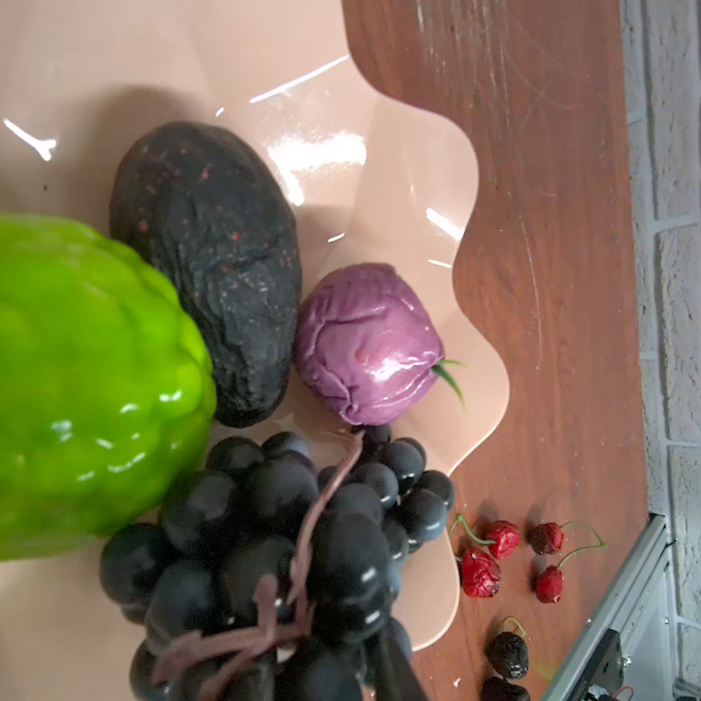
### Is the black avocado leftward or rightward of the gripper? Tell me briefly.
Should be left.

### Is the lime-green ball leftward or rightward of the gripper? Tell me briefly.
Should be left.

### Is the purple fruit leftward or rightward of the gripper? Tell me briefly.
Should be right.

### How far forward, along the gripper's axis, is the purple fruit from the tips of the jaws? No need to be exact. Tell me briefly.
9 centimeters.

